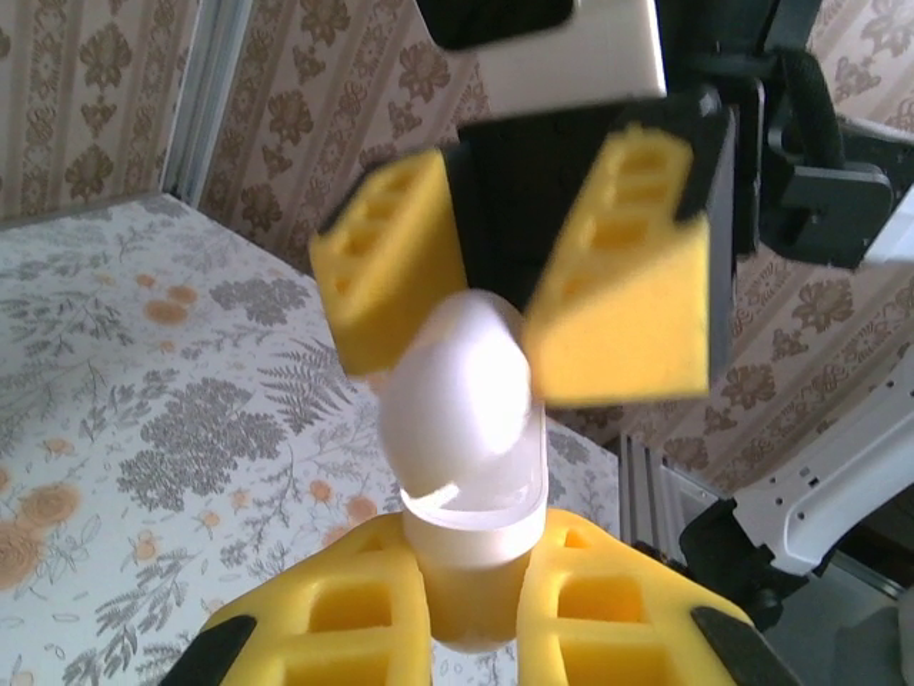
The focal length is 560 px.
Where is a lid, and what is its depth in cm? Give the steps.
Position in the image: (454, 396)
Opposite edges: (401, 359), (517, 440)
Size in the image = sqrt((517 - 401)^2 + (440 - 359)^2) = 141 px
True size ≈ 2.0 cm
Depth = focal length * true size / size in the image = 560 * 2.0 / 141 = 7.9 cm
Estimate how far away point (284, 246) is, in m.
0.81
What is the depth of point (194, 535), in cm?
38.9
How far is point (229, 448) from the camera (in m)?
0.46
